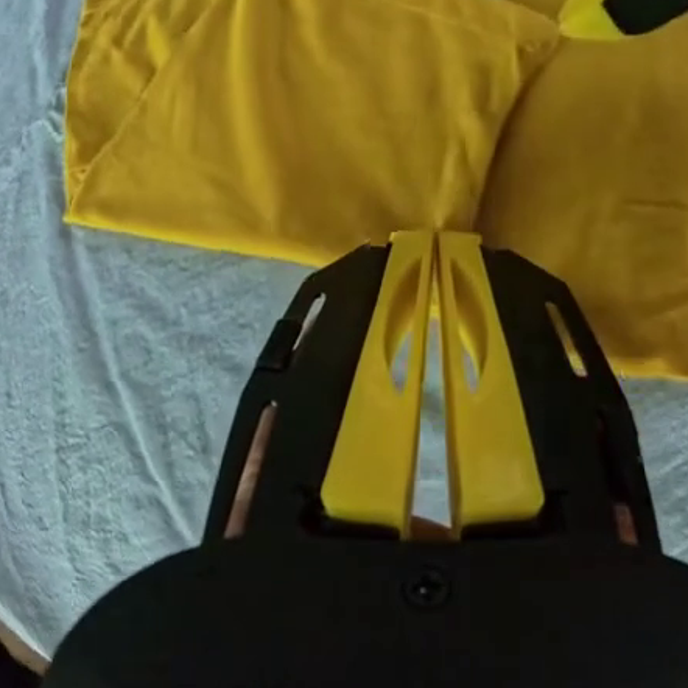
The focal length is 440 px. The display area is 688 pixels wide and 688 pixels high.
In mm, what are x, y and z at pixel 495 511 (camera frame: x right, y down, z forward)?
(23, 27, 65)

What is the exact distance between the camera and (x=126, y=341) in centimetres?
25.6

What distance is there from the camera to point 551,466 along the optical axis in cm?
6.7

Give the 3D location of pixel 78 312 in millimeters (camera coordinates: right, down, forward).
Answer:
(-177, -13, 270)

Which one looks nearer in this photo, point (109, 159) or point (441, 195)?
point (441, 195)

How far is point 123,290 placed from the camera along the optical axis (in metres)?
0.26

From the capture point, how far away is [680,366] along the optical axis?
0.519 ft

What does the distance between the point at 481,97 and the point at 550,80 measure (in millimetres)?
37

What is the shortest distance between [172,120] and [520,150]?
20.5 centimetres

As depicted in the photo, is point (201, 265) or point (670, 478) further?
point (201, 265)

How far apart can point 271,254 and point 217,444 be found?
105mm

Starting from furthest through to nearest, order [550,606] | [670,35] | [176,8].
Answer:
[176,8] → [670,35] → [550,606]

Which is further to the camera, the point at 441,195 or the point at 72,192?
the point at 72,192

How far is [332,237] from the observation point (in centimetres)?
20.5

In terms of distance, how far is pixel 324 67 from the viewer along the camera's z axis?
21.0cm

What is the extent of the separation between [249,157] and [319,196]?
0.05m

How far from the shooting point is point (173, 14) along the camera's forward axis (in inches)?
9.62

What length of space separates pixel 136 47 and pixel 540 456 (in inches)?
13.58

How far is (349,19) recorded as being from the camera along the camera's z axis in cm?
20.5

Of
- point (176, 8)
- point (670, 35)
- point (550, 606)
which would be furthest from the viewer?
point (176, 8)

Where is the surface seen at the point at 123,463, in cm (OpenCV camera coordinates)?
(-13.7, 7.8, 25.8)

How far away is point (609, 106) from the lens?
16.3 cm

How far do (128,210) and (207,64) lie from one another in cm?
10.2
